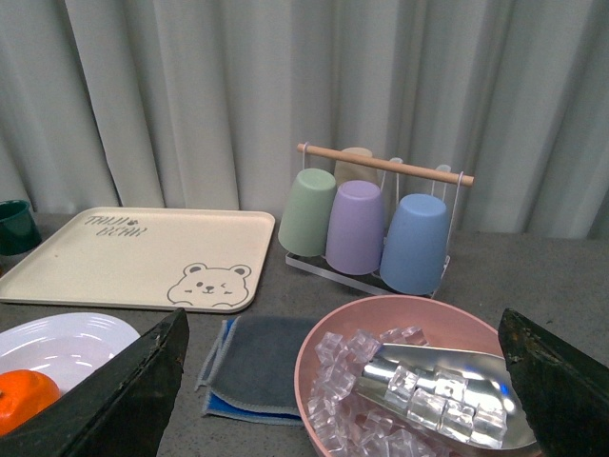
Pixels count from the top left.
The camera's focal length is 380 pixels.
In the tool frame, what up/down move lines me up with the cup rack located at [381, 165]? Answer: 11.1 cm down.
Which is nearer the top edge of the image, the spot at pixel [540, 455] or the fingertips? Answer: The fingertips.
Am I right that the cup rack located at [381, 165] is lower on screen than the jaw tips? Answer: Nope.
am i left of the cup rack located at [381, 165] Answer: Yep.
